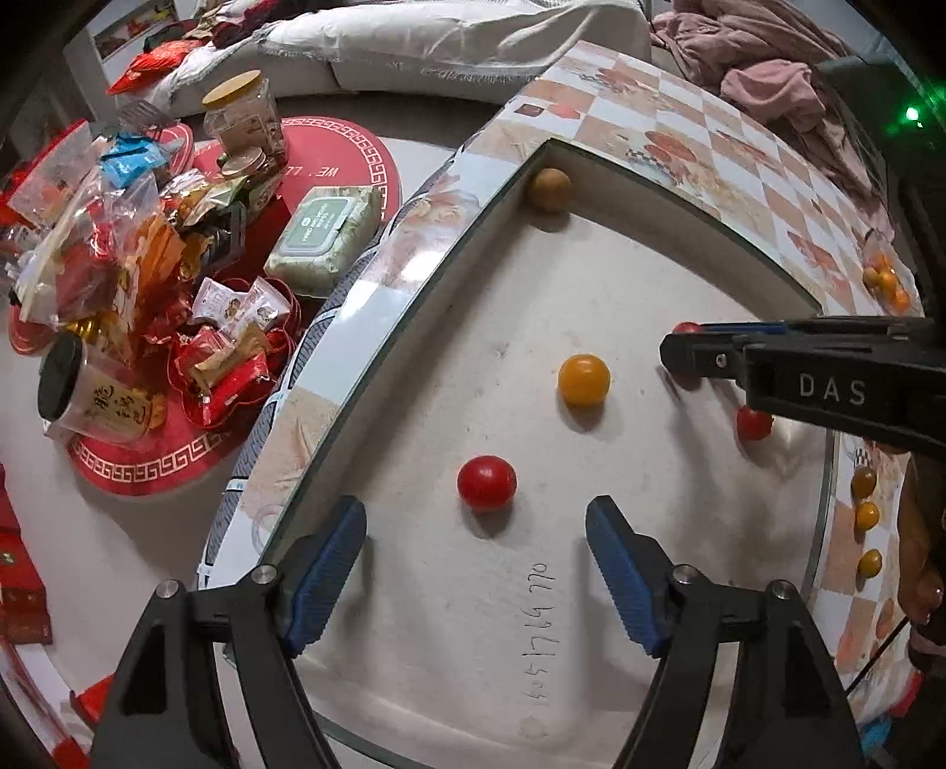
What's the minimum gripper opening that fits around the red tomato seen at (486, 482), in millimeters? 21
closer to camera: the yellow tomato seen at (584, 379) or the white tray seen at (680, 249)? yellow tomato
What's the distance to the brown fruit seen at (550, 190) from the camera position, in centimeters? 17.0
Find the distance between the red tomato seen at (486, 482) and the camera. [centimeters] 11.9
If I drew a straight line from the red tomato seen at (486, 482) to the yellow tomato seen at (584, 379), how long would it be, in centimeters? 5.3
